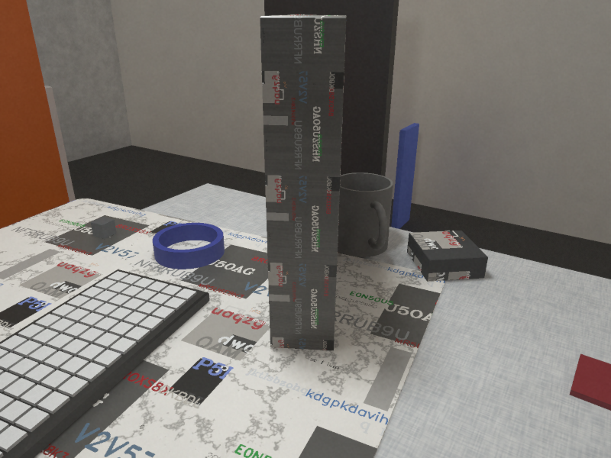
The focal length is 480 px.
Say which is more distant from the camera: the box at x=302, y=173 or the mug at x=364, y=214.
the mug
Where along the depth axis is the spot at x=143, y=356, counting from the camera?
17.3 in
What is the distance between the camera and the block at x=103, y=227?
26.4 in
From where the camera is, is the spot at x=166, y=250 the more distant one compared to the spot at x=489, y=241?
no
Determine the distance from the block at x=103, y=227 to the box at x=302, y=173.
15.9 in
Measure how far the mug at x=364, y=214 and the spot at x=351, y=260 are from each other.
2.5 in
What's the range from the camera to the spot at x=526, y=239?
100.8 in
Depth reading at the spot at x=508, y=95?
99.4 in
